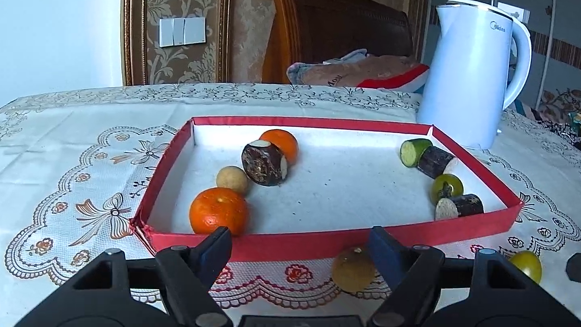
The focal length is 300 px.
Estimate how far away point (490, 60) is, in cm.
38.1
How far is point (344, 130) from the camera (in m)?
0.364
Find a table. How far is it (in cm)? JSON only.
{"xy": [82, 133], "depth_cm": 34.4}
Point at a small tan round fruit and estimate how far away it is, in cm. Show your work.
Location: (232, 178)
Opposite edges: (217, 173), (250, 185)
Span in pixels = sqrt((250 - 217)^2 + (185 - 173)^2) = 35 px
True span ≈ 3.0 cm
Depth = focal length * true span / span in pixels = 300 * 3.0 / 35 = 25.7 cm
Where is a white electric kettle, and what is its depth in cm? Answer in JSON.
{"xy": [471, 73], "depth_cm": 39.7}
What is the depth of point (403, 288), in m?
0.073
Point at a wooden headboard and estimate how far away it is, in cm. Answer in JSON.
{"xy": [336, 24], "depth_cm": 145.2}
